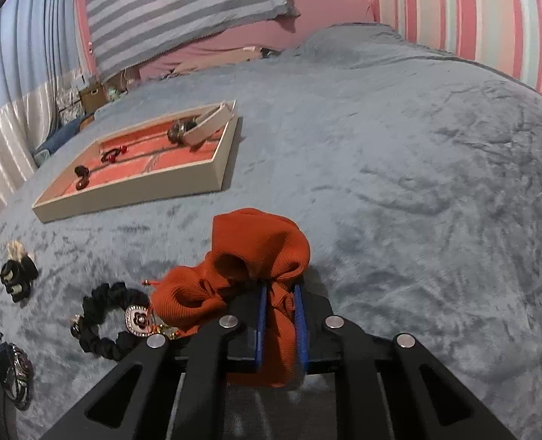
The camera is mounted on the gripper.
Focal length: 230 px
Can you tell if pixel (200, 225) is more than 0.4m away from the camera? Write 1 for yes and 0 for no. 0
How far into the scene is pixel (285, 74), counting from the camera, in meters? 0.710
checking depth order, the black scrunchie at (106, 329) or the orange scrunchie at (255, 259) nearer the camera? orange scrunchie
Find the difference in distance from the camera, pixel (402, 198) versus pixel (295, 291). Measure in meters. 0.089
How far is pixel (227, 240) from me, looking through this camera, in meters? 0.104
Please determine how far apart the black scrunchie at (106, 329) and pixel (295, 291) are. Measure in meters. 0.148
is pixel (339, 273) further away than 0.3m from cam
Write 1 for yes and 0 for no. 0
